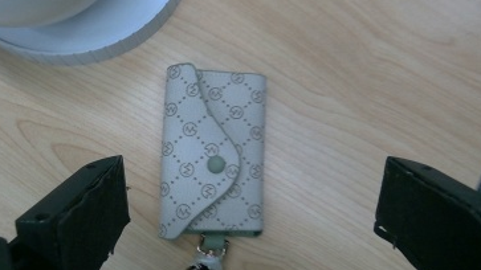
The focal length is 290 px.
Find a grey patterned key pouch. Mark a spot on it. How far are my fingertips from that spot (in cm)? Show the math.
Where the fingertips would meet: at (248, 166), depth: about 11.2 cm
Grey patterned key pouch: at (211, 195), depth: about 16.8 cm
Forward = object depth - fingertip depth = 16.8 - 11.2 = 5.6 cm
Right of the fingertips: about -1.7 cm
Down from the fingertips: about 2.0 cm
Straight-line distance = sqrt(forward^2 + right^2 + down^2) = sqrt(5.6^2 + (-1.7)^2 + 2.0^2) = 6.2 cm
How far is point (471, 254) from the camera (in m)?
0.061
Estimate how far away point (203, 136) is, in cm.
17.3
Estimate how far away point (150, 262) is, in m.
0.186
